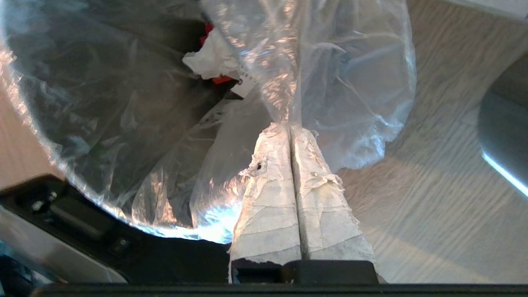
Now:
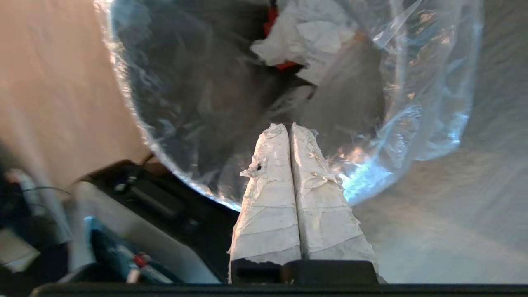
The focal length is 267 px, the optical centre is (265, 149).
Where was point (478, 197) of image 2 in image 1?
[400, 207]
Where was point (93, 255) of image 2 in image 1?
[2, 285]
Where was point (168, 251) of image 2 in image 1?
[91, 275]
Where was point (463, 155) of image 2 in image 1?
[385, 169]
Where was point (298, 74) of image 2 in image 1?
[232, 89]
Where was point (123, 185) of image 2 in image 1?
[40, 203]
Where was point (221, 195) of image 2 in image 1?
[134, 218]
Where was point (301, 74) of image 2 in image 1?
[235, 89]
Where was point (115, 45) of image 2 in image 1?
[6, 54]
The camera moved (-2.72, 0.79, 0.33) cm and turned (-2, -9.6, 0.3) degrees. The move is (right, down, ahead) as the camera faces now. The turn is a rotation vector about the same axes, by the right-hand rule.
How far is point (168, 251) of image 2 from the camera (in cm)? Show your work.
Match in image 1: (91, 275)
Lens distortion: small
Corrected for the turn = (91, 275) rotated by (2, 9.6, -0.3) degrees = (151, 254)
Disparity in x = 151 - 168 = -17 px
Pixels from centre = 151 - 265 = -114 px
Depth = (focal length · move right - pixels from centre · move ahead) / disparity = (267 · (-2.72) - (-114) · 0.33) / (-17) = (-726.24 - (-37.62)) / (-17) = -688.62 / (-17) = 40.5 cm
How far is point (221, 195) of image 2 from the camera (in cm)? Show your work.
Match in image 1: (134, 218)
Lens distortion: small
Corrected for the turn = (134, 218) rotated by (2, 9.6, -0.3) degrees = (187, 205)
Disparity in x = 187 - 221 = -34 px
Pixels from centre = 187 - 265 = -78 px
Depth = (focal length · move right - pixels from centre · move ahead) / disparity = (267 · (-2.72) - (-78) · 0.33) / (-34) = (-726.24 - (-25.74)) / (-34) = -700.5 / (-34) = 20.6 cm
